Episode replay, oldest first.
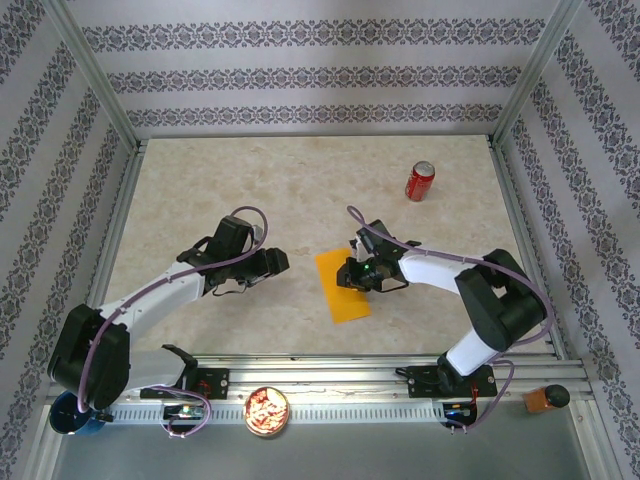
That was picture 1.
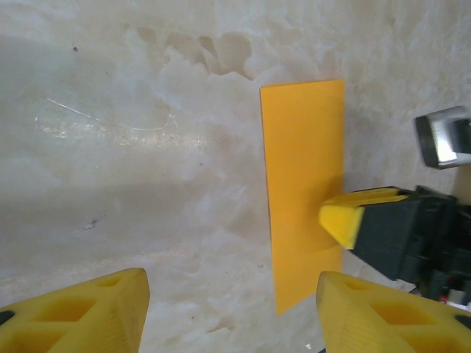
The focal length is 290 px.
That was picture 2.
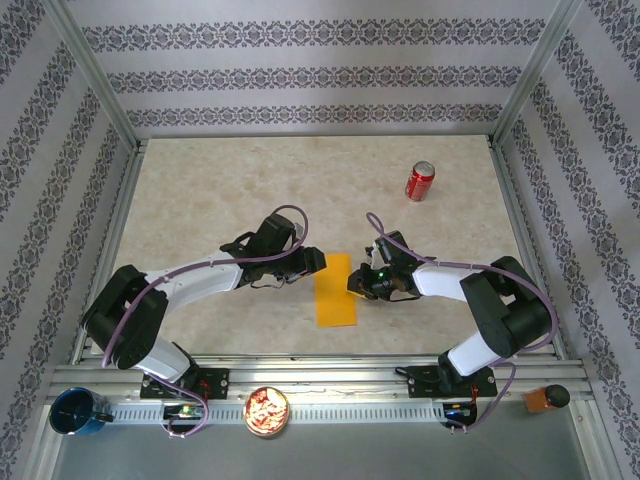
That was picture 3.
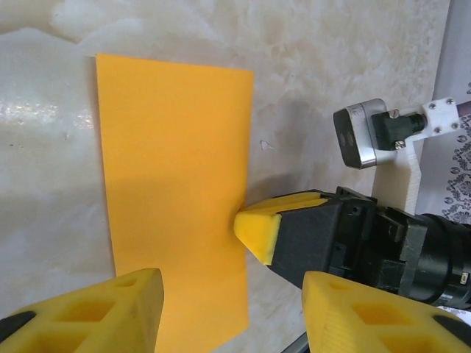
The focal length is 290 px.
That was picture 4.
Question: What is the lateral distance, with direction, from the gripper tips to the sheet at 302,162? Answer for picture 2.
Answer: Should be 6cm to the right.

